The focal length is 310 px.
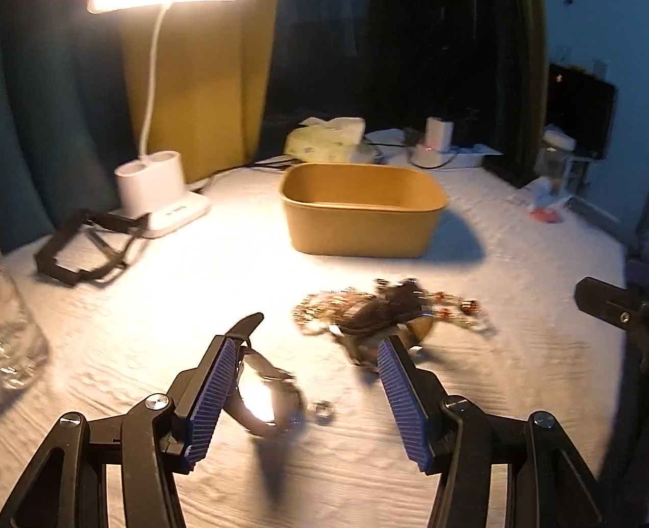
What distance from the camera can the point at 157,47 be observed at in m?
0.292

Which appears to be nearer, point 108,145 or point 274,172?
point 108,145

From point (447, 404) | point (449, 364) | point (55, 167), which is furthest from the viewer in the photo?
point (55, 167)

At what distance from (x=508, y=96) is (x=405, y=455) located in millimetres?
1112

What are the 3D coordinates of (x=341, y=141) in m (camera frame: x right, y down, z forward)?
(0.027, -0.183, 0.444)

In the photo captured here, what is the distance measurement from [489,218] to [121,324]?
43.2cm

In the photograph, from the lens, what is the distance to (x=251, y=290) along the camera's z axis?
0.258 meters

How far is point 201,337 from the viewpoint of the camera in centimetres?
21.2

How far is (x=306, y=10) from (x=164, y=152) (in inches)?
17.98

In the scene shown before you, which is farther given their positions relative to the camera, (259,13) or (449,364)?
(259,13)

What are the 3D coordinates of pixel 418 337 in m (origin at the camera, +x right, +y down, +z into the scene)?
(0.061, 0.047, 0.193)

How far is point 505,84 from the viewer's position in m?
0.805

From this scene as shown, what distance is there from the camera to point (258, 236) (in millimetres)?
329

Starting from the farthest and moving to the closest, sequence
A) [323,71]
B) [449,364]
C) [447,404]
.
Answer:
1. [323,71]
2. [449,364]
3. [447,404]

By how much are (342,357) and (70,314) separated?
0.784 ft

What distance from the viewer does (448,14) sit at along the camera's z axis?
0.777 m

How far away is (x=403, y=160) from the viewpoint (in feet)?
1.804

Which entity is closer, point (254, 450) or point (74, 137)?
point (254, 450)

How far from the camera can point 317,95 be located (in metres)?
0.618

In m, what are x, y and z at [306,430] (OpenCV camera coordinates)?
(-0.009, 0.095, 0.161)

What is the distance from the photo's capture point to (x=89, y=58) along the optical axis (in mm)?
247

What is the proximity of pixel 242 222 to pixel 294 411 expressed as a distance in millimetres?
240

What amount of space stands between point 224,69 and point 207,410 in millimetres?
443
